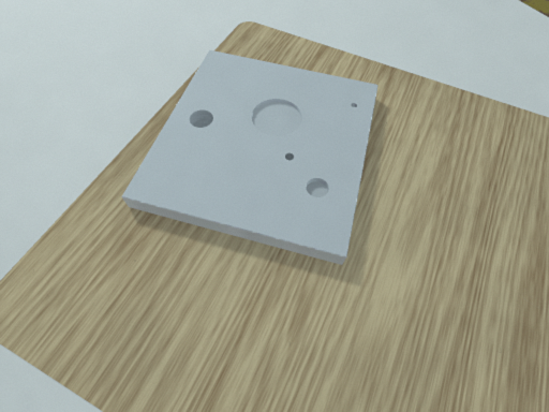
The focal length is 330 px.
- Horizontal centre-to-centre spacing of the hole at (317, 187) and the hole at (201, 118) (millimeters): 112
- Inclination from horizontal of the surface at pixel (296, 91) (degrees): 0
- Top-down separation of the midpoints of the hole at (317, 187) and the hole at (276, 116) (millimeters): 75
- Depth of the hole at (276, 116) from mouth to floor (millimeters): 4
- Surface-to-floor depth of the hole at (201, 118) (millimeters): 10
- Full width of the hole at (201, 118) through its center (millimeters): 20
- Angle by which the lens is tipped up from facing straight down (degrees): 29
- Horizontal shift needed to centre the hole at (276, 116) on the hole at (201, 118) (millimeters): 62
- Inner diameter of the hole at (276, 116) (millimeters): 42
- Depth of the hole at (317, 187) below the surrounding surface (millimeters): 5
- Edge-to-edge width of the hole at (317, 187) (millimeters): 17
